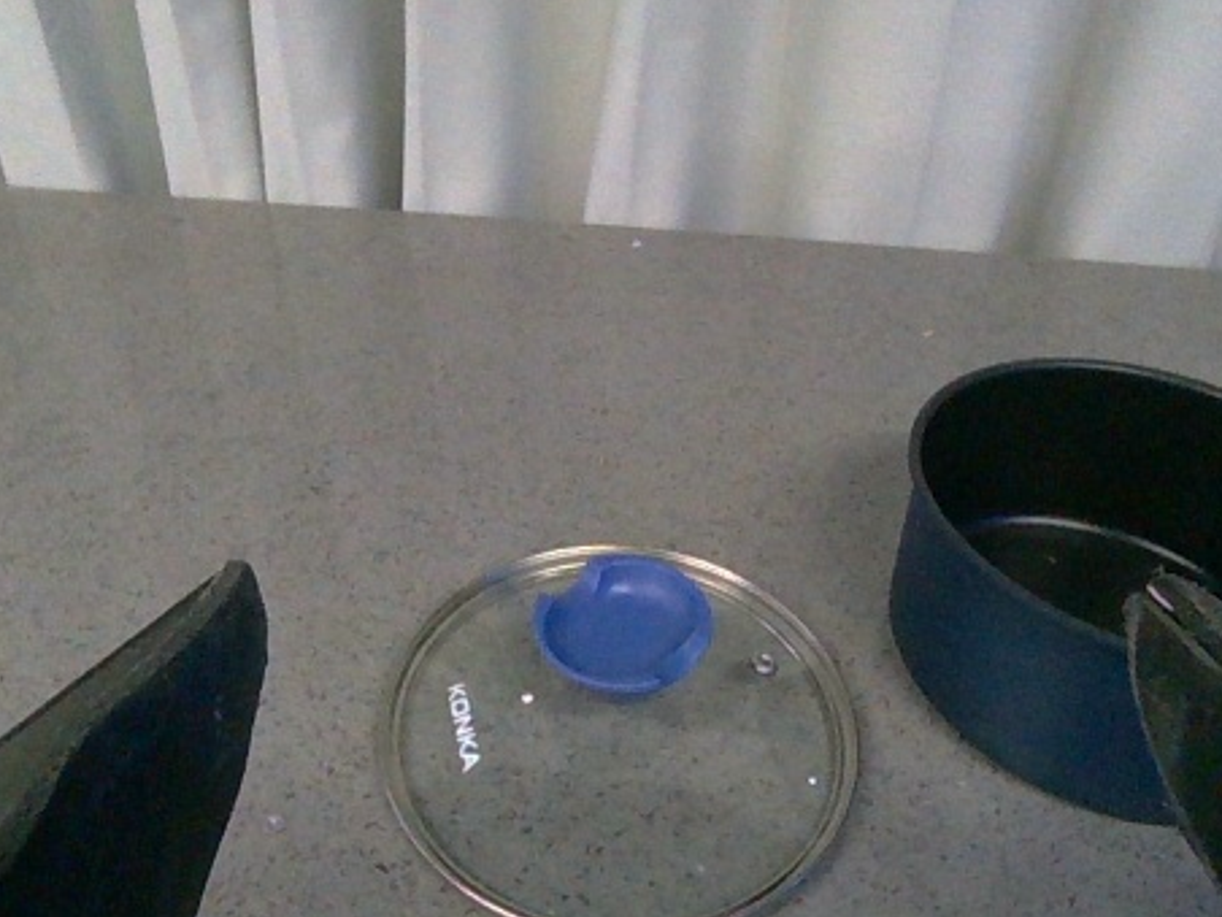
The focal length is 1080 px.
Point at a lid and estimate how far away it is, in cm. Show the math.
Location: (623, 756)
Edge pixels: (382, 743), (855, 743)
Size in pixels = 855 - 382 = 473 px
Actual size ≈ 16.5 cm
Depth = focal length × actual size / size in pixels = 1080 × 16.5 / 473 = 37.7 cm
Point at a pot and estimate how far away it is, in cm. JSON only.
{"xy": [1071, 480], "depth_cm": 46.8}
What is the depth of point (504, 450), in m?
0.530
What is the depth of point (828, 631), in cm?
42.9
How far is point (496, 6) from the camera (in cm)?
66.6
